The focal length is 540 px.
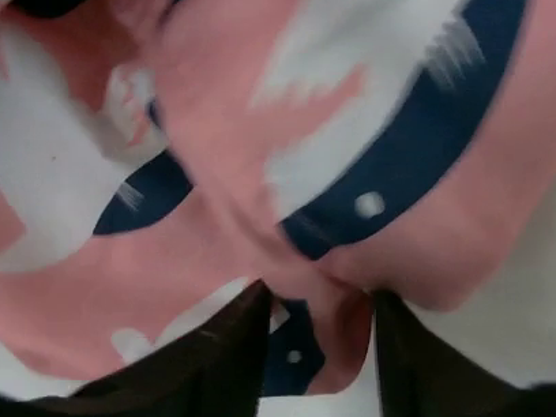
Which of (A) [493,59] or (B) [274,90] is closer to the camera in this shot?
(A) [493,59]

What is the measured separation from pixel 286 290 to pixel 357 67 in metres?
0.060

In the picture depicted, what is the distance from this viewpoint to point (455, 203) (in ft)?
0.405

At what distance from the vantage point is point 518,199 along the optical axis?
12.5cm

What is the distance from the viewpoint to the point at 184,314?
0.567 ft

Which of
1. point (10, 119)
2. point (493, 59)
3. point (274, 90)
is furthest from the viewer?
point (10, 119)

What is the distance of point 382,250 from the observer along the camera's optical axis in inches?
5.10

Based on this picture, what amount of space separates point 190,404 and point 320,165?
0.067 m

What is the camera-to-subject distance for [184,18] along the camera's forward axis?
158 mm

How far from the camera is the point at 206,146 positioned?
15.2 cm

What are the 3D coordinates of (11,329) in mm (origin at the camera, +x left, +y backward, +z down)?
(91, -191, 42)

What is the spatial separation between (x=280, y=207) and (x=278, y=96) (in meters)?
0.029

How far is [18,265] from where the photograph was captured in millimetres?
191

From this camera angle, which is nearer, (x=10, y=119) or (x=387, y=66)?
(x=387, y=66)

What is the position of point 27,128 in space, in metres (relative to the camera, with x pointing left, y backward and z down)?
(0.080, -0.181, -0.026)

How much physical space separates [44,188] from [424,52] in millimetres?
131

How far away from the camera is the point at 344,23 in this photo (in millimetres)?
129

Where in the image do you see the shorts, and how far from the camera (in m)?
(303,78), 0.136 m
